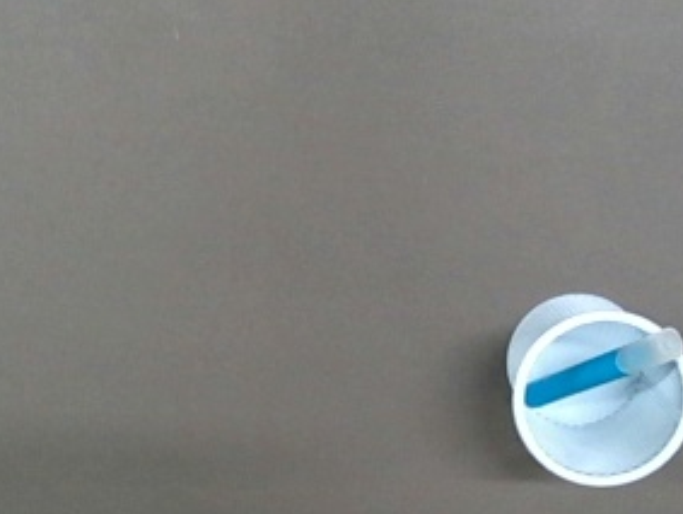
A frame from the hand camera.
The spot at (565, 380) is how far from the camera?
I'd say 20.3 inches.
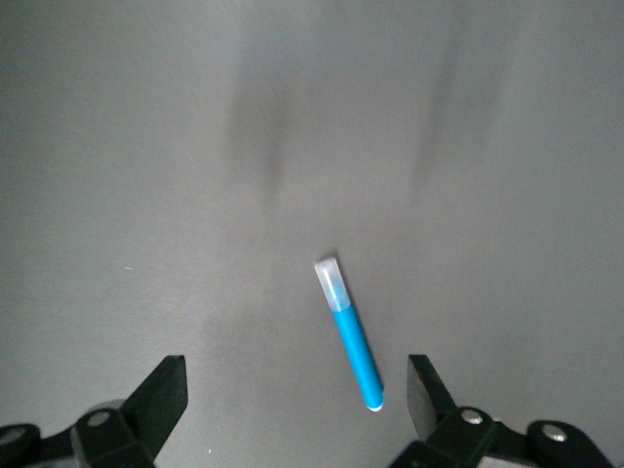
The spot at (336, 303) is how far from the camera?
I'd say 10.3 inches.
